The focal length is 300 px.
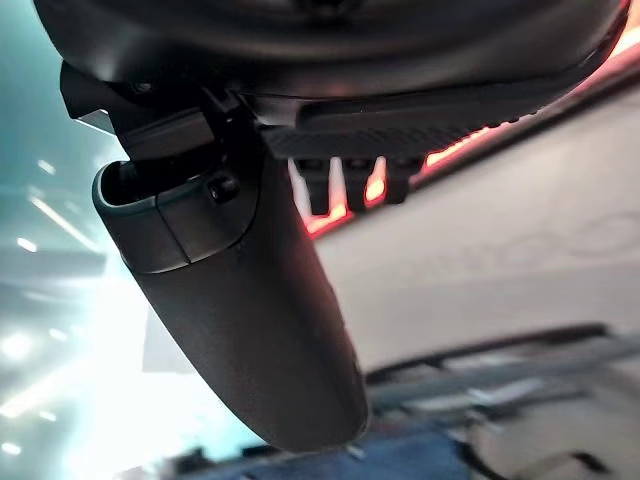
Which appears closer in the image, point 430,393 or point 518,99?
point 518,99

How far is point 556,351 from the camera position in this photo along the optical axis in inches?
9.98

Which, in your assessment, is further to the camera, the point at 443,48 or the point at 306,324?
the point at 306,324

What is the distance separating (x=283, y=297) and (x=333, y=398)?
1.33 inches

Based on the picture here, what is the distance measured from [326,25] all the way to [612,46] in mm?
52

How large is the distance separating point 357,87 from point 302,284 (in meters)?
0.038

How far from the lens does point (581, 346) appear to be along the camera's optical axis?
25.7 cm

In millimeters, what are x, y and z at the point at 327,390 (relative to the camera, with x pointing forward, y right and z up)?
(75, 2, -35)

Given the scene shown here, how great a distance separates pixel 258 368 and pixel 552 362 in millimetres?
275

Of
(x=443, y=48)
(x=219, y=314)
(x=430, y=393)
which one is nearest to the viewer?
(x=443, y=48)

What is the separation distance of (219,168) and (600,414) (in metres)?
0.631

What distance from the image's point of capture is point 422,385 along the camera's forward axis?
0.254 metres

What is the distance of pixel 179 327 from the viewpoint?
6.4cm

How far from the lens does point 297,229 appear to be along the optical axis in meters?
0.065

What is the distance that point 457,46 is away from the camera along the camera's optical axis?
0.042 m

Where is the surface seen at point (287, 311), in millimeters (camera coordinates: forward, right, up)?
(64, -7, -13)

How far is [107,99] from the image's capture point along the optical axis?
0.051 metres

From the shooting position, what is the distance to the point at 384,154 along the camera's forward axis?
0.064m

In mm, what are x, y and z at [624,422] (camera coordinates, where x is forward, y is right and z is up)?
(415, 424, -241)

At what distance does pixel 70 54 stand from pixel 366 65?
0.044 m

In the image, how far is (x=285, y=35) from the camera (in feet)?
0.132

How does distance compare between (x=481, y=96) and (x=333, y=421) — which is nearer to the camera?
(x=481, y=96)

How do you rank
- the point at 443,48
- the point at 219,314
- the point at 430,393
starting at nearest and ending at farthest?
the point at 443,48 → the point at 219,314 → the point at 430,393
